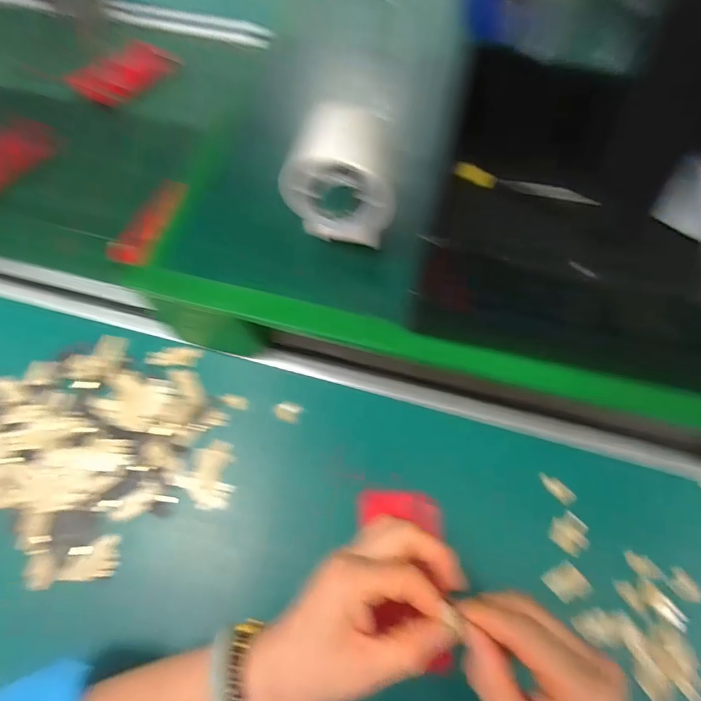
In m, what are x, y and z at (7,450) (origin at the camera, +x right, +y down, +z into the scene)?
(-0.304, 0.088, 0.395)

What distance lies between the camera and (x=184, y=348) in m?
0.43

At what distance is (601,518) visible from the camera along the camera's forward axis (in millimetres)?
480

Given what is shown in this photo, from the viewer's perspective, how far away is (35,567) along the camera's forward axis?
0.36 metres

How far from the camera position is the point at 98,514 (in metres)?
0.38

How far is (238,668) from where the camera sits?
0.819 ft

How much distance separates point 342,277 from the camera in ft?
1.56

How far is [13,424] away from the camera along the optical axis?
0.41 metres

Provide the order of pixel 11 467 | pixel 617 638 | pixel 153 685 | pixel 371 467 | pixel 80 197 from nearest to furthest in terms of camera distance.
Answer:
1. pixel 153 685
2. pixel 617 638
3. pixel 11 467
4. pixel 80 197
5. pixel 371 467

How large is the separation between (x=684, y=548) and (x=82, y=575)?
0.52 meters

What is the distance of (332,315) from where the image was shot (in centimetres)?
47.8

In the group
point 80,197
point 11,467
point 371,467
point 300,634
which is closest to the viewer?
point 300,634

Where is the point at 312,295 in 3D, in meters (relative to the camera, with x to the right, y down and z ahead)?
(-0.040, -0.058, 0.469)

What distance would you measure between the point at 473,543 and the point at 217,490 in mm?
334

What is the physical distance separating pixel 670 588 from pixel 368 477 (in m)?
0.34

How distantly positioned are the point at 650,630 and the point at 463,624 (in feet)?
0.67

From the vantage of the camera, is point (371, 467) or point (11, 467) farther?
point (371, 467)

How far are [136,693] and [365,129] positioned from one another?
37.3 centimetres

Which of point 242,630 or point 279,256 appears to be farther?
point 279,256

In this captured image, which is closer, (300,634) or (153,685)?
(300,634)

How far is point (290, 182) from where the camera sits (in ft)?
0.94

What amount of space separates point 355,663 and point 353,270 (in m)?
0.35

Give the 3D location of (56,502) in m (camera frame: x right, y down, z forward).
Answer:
(-0.247, 0.127, 0.375)
